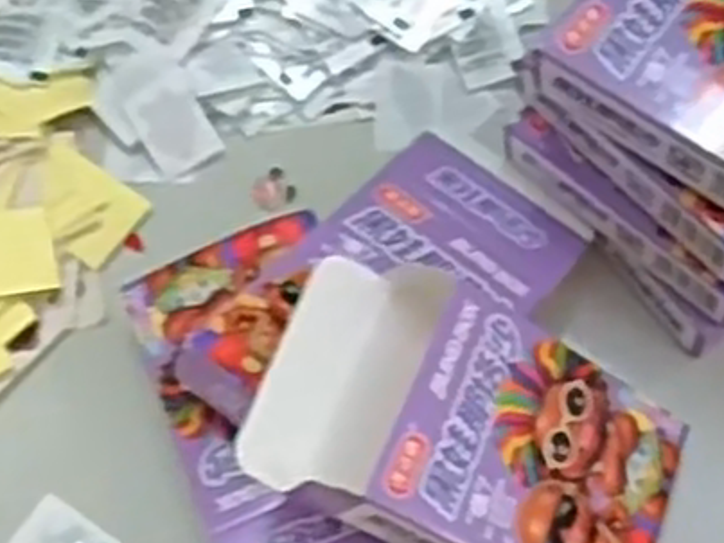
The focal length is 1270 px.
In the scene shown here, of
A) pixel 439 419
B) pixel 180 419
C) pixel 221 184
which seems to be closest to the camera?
pixel 439 419

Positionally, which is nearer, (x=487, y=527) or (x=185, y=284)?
(x=487, y=527)

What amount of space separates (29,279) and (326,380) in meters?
0.13

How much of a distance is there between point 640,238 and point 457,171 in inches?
2.50

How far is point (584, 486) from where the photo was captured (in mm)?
347

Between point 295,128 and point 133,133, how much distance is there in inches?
2.17

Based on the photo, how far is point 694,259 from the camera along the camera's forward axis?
0.37 metres

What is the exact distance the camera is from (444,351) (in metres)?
0.34

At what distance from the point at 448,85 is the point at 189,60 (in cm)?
9.0

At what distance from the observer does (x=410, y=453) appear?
32.9cm

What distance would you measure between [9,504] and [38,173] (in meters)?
0.11

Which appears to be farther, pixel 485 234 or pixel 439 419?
pixel 485 234

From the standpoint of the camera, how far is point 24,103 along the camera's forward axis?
1.480ft

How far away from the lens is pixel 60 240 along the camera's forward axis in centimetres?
43.5

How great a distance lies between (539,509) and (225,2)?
0.22 metres

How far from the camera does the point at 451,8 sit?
448mm

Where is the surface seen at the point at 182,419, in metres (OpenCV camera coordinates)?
(-0.053, 0.044, 0.383)

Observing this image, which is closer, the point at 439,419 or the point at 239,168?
the point at 439,419

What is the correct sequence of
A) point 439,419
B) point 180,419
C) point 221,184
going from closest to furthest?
1. point 439,419
2. point 180,419
3. point 221,184

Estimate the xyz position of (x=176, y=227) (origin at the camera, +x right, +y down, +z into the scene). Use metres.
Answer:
(-0.062, -0.015, 0.442)

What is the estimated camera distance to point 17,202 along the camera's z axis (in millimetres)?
436

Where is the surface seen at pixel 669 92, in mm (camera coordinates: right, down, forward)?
(82, -48, 338)

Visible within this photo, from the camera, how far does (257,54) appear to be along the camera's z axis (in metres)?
0.46
